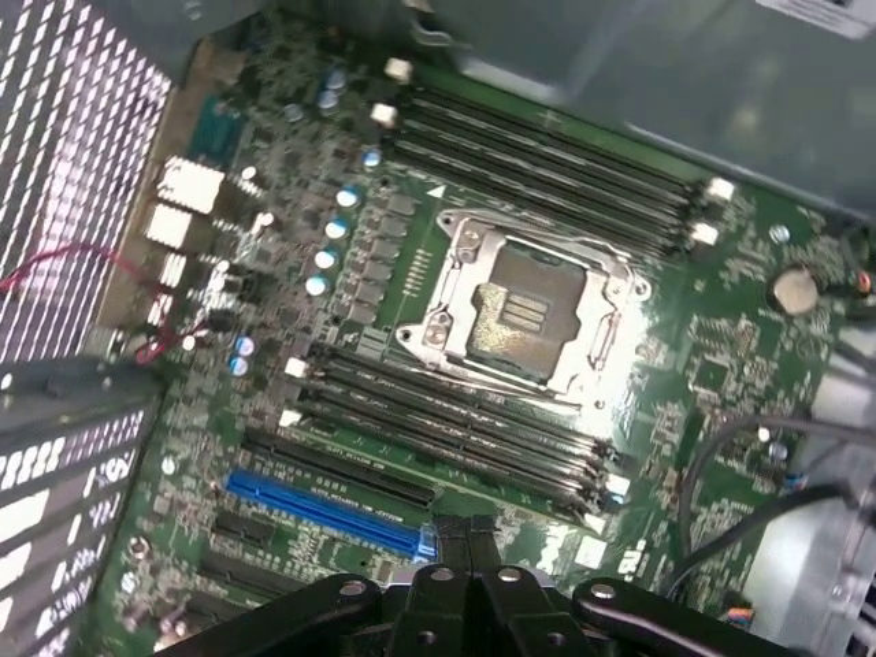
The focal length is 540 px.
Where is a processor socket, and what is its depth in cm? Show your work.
Location: (527, 304)
Edge pixels: (437, 282), (615, 338)
Apparent size = sqrt((615 - 437)^2 + (338 - 282)^2) = 187 px
Real size ≈ 8.5 cm
Depth = focal length * real size / apparent size = 540 * 8.5 / 187 = 24.5 cm
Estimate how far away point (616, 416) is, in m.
0.25
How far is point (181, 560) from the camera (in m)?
0.25
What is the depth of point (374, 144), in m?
0.23
